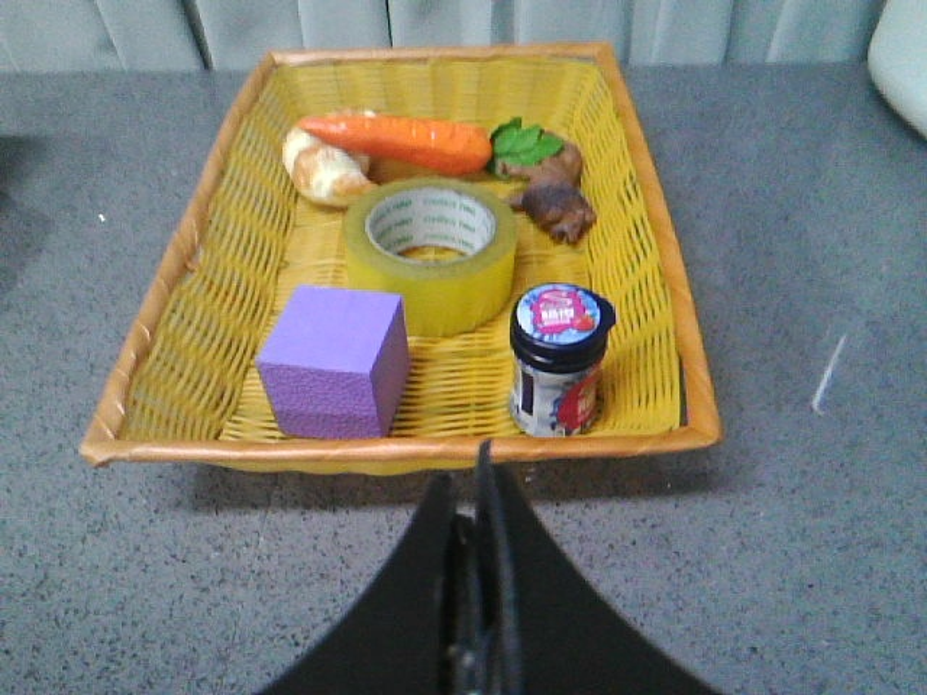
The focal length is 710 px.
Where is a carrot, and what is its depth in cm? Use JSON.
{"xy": [452, 148], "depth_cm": 52.8}
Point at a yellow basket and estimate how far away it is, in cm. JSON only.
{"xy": [181, 398], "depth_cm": 37.8}
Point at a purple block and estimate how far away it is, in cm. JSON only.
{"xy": [333, 361], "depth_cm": 34.9}
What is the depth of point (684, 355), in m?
0.35
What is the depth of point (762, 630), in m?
0.32
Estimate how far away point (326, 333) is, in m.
0.36
